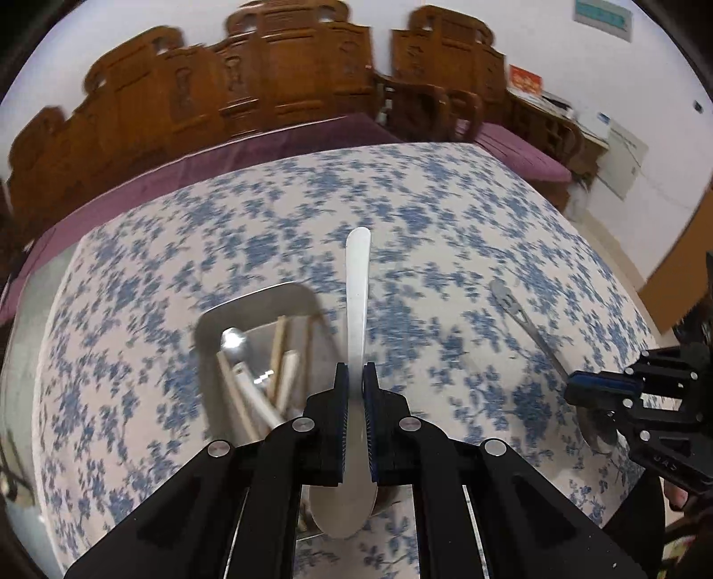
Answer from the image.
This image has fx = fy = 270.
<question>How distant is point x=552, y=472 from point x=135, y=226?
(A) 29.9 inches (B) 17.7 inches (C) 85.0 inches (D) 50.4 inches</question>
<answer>(A)</answer>
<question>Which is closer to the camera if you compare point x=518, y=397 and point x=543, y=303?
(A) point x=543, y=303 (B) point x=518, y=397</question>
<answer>(B)</answer>
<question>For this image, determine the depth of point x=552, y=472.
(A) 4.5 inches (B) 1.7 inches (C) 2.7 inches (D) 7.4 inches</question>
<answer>(D)</answer>
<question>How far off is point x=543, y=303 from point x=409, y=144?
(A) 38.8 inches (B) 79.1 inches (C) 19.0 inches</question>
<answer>(C)</answer>
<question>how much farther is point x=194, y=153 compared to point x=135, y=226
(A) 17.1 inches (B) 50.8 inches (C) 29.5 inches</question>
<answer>(A)</answer>
